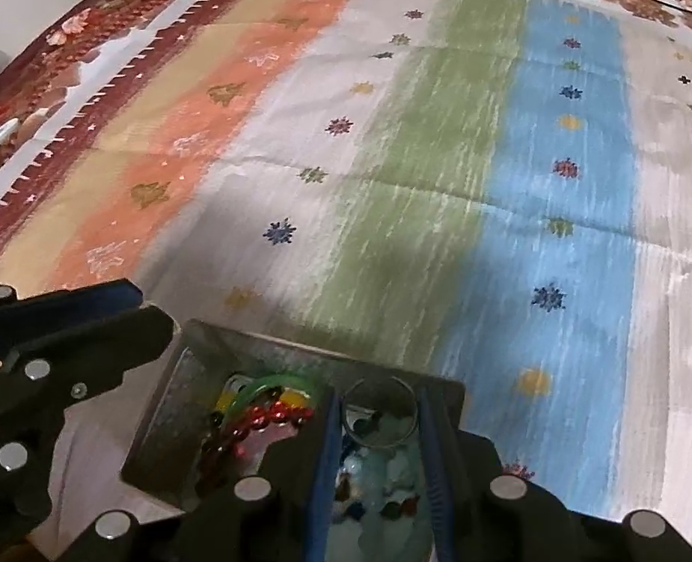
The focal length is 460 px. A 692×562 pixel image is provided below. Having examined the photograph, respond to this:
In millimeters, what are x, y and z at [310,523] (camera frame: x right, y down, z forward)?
(-7, 43, 74)

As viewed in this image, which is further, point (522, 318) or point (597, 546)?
point (522, 318)

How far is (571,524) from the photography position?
6.4 centimetres

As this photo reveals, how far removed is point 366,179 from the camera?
1.132 ft

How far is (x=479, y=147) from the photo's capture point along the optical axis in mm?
348

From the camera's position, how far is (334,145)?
0.369 meters

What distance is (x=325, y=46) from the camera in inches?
17.97

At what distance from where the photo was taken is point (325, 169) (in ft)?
1.163

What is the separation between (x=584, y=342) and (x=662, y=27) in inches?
20.54

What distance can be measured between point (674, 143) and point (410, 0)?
0.362 m

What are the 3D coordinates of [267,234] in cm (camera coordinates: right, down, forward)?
(-5.7, -3.3, 32.7)

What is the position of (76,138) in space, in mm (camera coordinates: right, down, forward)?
(-309, -162, 441)

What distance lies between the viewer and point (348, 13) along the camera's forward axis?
19.53 inches

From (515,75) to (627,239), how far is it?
0.686 ft

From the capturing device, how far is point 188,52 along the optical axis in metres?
0.499

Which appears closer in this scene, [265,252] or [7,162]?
[265,252]

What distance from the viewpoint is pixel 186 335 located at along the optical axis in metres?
0.221

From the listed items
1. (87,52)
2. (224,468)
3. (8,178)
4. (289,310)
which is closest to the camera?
(224,468)

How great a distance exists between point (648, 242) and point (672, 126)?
16.4 centimetres

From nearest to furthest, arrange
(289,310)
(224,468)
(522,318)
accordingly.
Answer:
(224,468) → (522,318) → (289,310)

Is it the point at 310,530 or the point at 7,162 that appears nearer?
the point at 310,530

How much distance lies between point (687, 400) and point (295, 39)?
511 mm

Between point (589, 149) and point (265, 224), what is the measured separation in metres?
0.268
